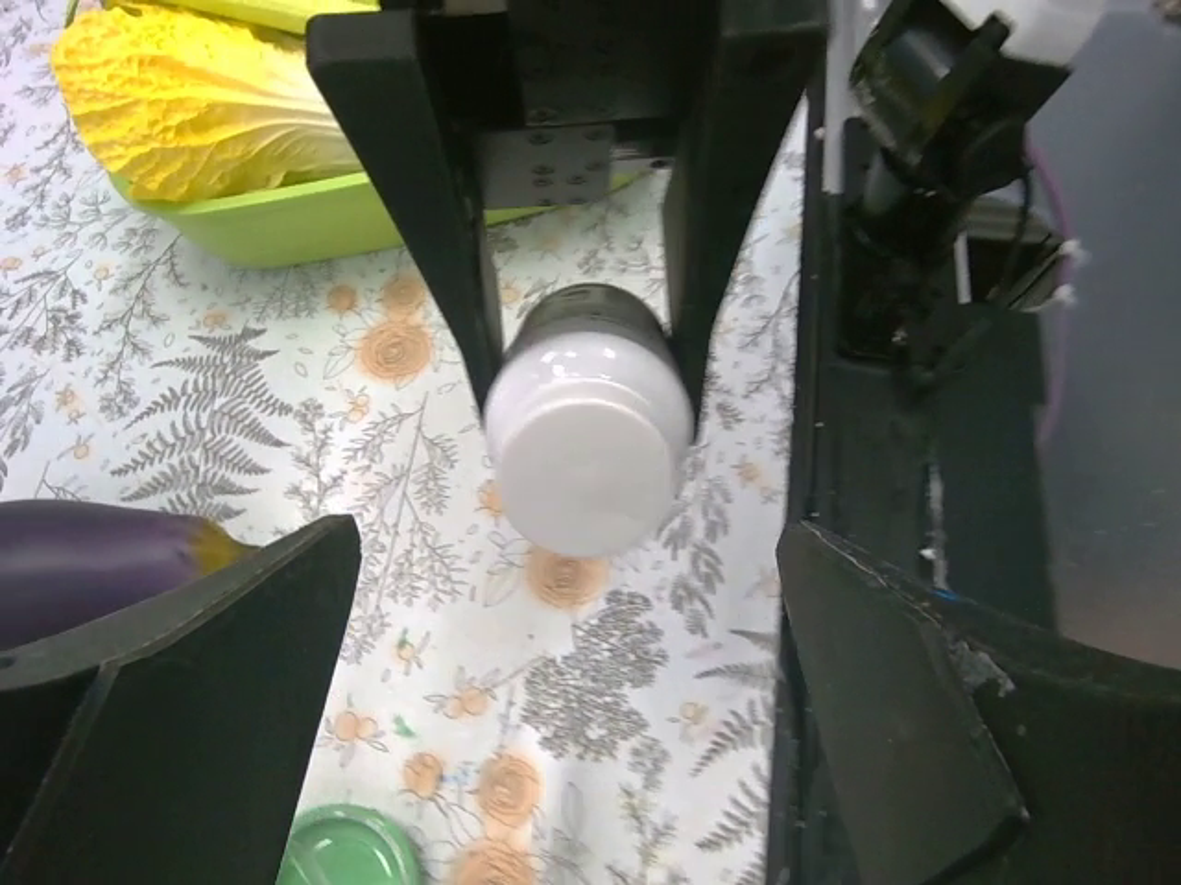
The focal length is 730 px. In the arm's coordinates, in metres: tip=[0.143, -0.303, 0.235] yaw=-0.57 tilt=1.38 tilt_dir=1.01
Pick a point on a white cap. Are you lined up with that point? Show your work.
White cap: pixel (587, 415)
Where the gripper would land if lowered vertically: (572, 557)
Gap right in the picture ≈ 0.004 m
Gap up in the picture ≈ 0.022 m
Picture right, in the arm's axes = (cos(yaw), sin(yaw)) = (cos(-0.57), sin(-0.57)) = (0.842, -0.540)
Picture up, in the arm's axes = (-sin(yaw), cos(yaw)) = (0.540, 0.842)
Move = gap right · picture right + gap up · picture up = 0.004 · (0.842, -0.540) + 0.022 · (0.540, 0.842) = (0.015, 0.016) m
Goal = tip + move = (0.143, -0.303) + (0.015, 0.016) = (0.158, -0.287) m
Length of the move = √(0.015² + 0.016²) = 0.022 m
Lined up (within 0.02 m)? 0.022 ≥ 0.02, so no
